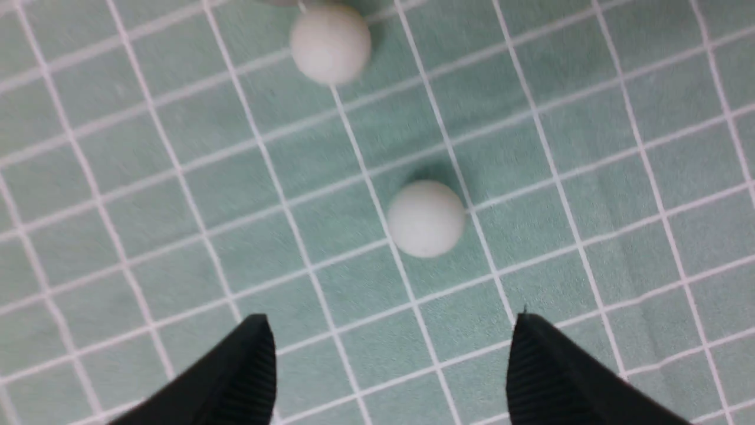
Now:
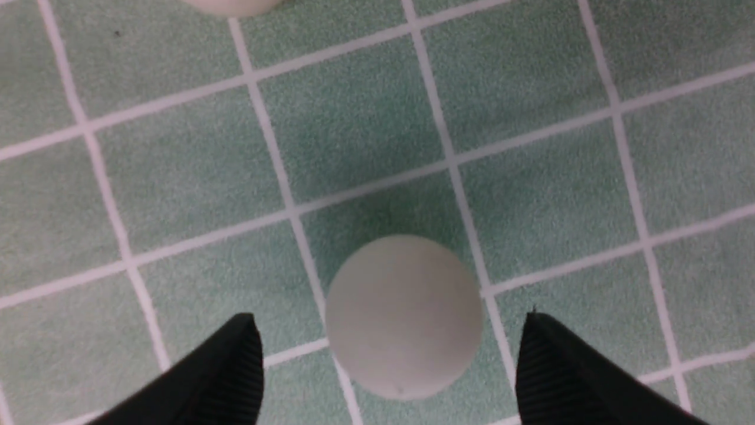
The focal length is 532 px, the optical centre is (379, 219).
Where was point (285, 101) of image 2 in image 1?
[359, 118]
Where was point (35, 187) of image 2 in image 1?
[236, 170]
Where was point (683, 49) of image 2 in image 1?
[569, 75]
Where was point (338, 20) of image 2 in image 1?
[385, 74]
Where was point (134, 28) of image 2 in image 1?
[281, 85]
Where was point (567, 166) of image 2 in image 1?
[510, 142]
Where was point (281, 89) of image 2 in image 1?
[357, 114]
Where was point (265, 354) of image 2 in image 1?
[356, 251]
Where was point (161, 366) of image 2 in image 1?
[302, 255]
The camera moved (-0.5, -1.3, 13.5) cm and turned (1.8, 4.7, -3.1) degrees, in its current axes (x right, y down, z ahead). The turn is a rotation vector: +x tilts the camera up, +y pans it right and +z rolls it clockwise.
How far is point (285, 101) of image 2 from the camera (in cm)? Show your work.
In image 1: (359, 118)
Lens distortion: small
Without the rotation = (359, 118) rotated by (-1.8, -4.7, 3.1) degrees = (320, 133)
Shift in x = 320 - 285 = 35 px
Pixels from centre = 320 - 379 = -59 px
Depth = (focal length * move right - pixels from centre * move ahead) / shift = (532 * (-0.5) - (-59) * 13.5) / 35 = (-266 - (-796.5)) / 35 = 530.5 / 35 = 15.2 cm
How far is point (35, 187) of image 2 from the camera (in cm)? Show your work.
In image 1: (236, 170)
Lens distortion: small
Without the rotation = (236, 170) rotated by (-1.8, -4.7, 3.1) degrees = (191, 177)
Shift in x = 191 - 35 = 156 px
Pixels from centre = 191 - 379 = -188 px
Depth = (focal length * move right - pixels from centre * move ahead) / shift = (532 * (-0.5) - (-188) * 13.5) / 156 = (-266 - (-2538)) / 156 = 2272 / 156 = 14.6 cm
